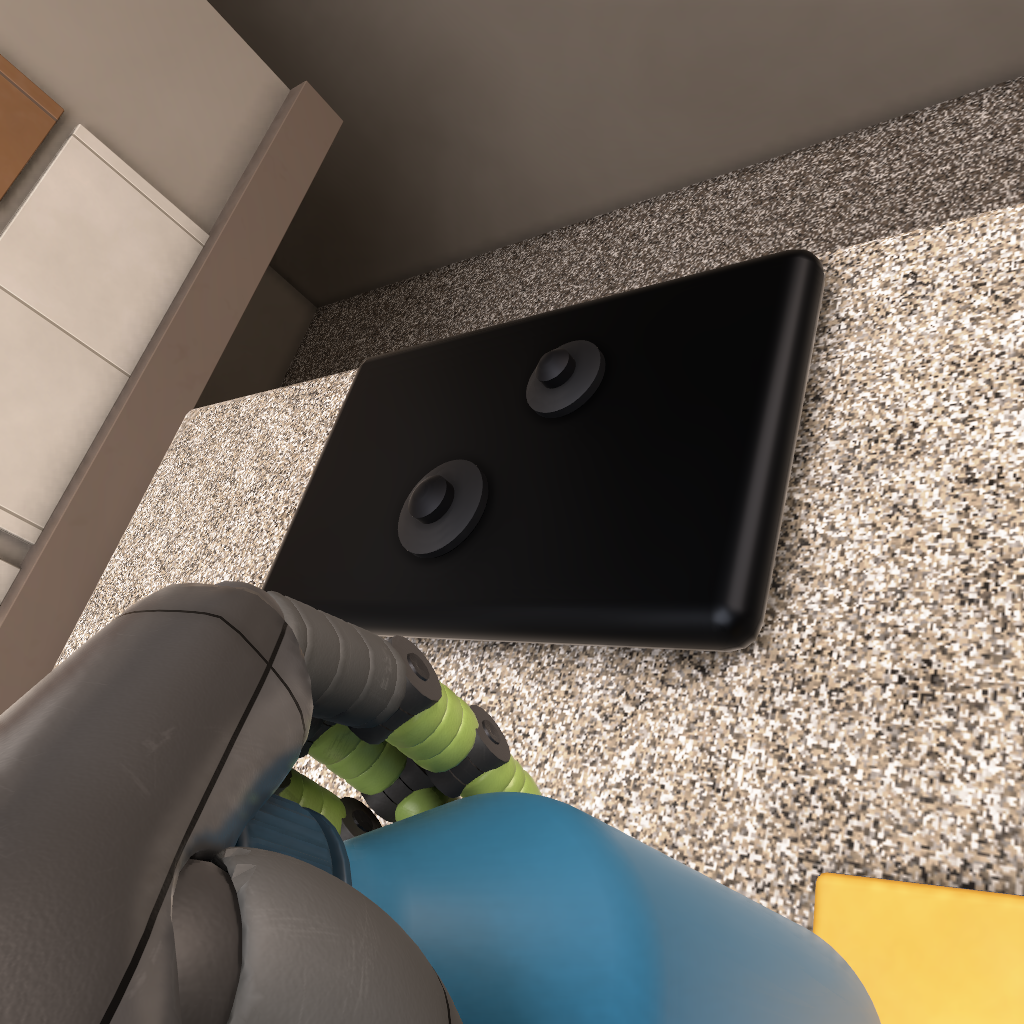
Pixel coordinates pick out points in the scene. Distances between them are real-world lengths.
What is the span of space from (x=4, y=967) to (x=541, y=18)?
1.960 metres

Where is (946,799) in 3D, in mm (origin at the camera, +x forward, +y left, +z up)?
(355, -171, -113)

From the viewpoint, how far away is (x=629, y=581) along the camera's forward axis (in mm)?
461

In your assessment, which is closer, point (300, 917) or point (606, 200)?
point (300, 917)

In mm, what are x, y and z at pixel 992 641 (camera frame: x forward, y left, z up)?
(374, -200, -54)

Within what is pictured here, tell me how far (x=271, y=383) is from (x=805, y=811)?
254.3 cm

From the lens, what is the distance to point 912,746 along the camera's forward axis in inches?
14.65

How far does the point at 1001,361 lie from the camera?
17.23 inches

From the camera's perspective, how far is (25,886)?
74 mm

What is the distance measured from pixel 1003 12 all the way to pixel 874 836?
163.8 centimetres

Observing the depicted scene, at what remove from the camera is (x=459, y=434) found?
0.616m

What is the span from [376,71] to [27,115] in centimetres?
109.0

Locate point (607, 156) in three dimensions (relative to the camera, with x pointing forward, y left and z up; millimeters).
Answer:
(2004, -213, 793)

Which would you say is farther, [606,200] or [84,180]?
[606,200]

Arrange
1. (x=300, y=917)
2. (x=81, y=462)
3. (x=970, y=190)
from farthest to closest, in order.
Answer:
(x=970, y=190) > (x=81, y=462) > (x=300, y=917)

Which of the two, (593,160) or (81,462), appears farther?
(593,160)

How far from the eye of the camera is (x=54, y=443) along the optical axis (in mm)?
1055

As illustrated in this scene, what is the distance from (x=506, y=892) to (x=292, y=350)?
278.9 cm

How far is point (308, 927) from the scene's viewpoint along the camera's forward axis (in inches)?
3.59

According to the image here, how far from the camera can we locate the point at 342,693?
0.155 m

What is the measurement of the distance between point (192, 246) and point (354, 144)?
1.125 m

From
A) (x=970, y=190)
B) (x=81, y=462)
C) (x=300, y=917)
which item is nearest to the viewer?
(x=300, y=917)

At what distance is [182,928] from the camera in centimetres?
8.6
